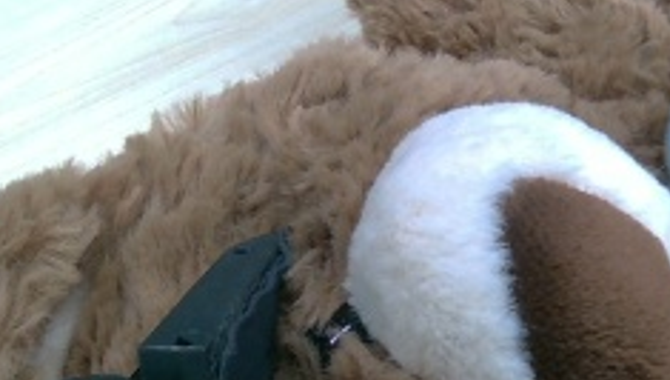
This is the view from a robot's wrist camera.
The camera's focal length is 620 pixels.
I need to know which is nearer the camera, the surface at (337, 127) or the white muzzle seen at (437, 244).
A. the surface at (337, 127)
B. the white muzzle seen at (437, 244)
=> B
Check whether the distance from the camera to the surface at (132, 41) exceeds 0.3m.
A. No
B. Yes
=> A
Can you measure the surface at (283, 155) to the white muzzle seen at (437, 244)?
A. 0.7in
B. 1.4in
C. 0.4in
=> B
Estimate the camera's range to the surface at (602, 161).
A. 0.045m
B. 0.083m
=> B
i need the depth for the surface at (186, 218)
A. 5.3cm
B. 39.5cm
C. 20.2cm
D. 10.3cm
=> D
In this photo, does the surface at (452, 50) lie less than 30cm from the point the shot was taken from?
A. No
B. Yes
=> B
